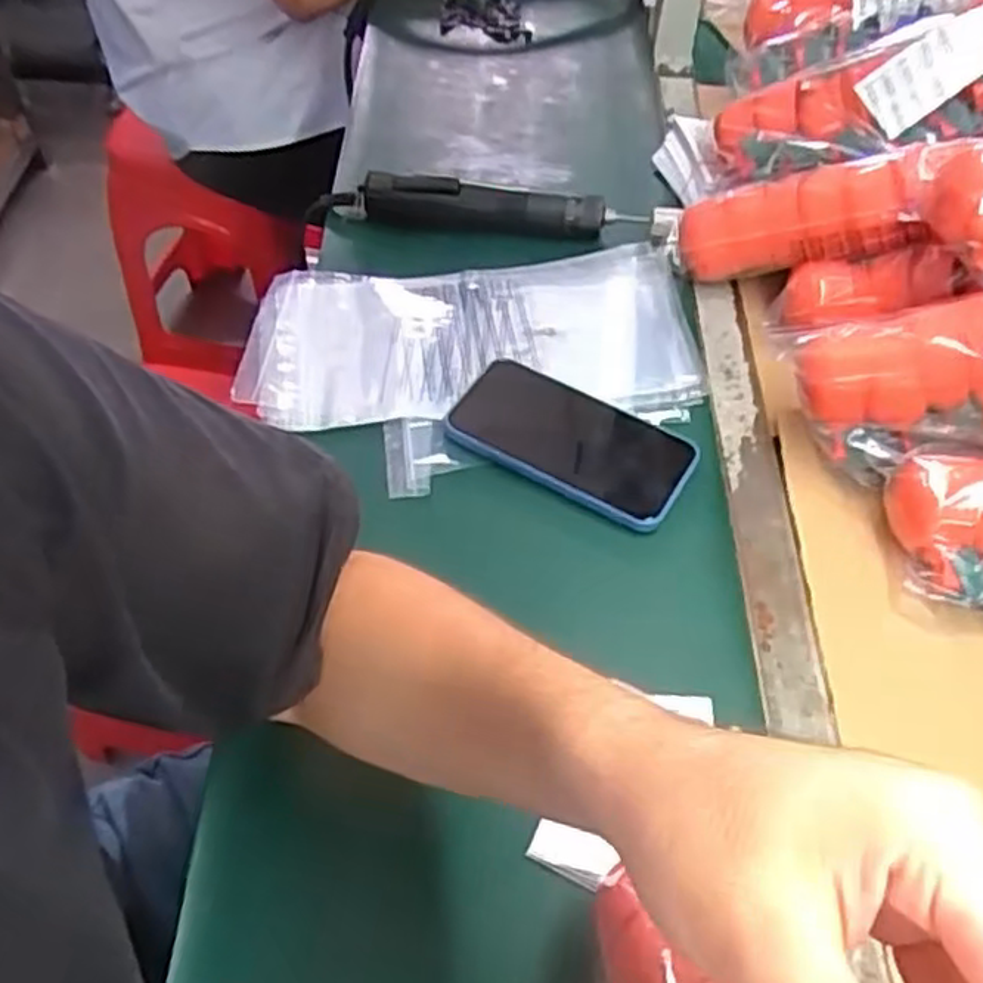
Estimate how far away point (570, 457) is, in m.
0.609
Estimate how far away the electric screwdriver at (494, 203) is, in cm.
75.5
